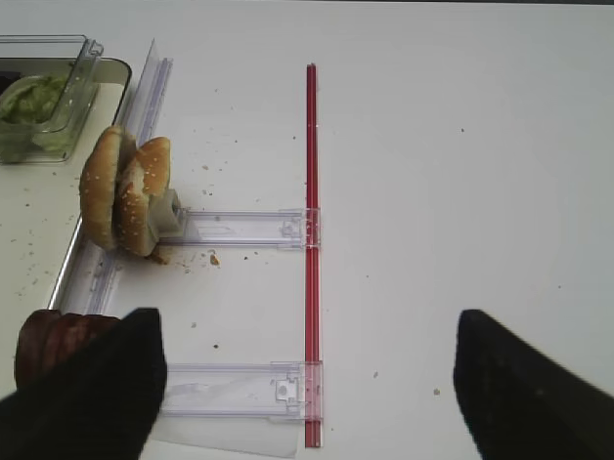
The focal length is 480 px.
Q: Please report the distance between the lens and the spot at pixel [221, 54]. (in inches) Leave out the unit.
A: 21.7
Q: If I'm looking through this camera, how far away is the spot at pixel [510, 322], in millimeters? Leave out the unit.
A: 366
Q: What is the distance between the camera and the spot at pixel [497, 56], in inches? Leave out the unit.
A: 21.9
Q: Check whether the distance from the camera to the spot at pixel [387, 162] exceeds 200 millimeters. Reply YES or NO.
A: YES.
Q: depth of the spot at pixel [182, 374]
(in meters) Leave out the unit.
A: 0.339
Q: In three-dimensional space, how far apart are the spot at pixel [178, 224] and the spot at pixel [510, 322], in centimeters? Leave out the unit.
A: 26.8
